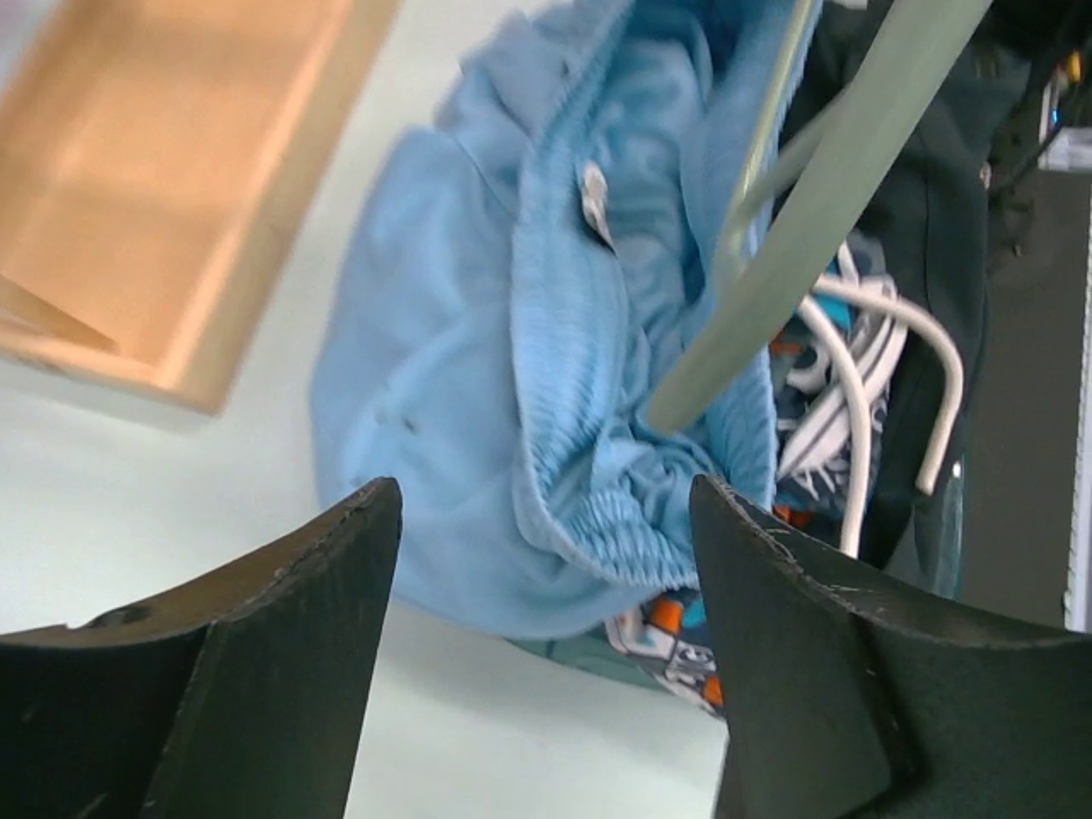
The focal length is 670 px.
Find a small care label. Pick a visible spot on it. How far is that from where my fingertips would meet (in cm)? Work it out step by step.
Where the fingertips would meet: pixel (543, 493), depth ≈ 14.9 cm
Small care label: pixel (594, 203), depth ≈ 27.9 cm
Forward = object depth - fingertip depth = 27.9 - 14.9 = 13.0 cm
Right of the fingertips ≈ 2.0 cm
Down from the fingertips ≈ -10.6 cm
Straight-line distance = √(forward² + right² + down²) = √(13.0² + 2.0² + (-10.6)²) = 16.9 cm
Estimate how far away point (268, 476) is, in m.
0.425
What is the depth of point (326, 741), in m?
0.101
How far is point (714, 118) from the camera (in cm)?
27.3
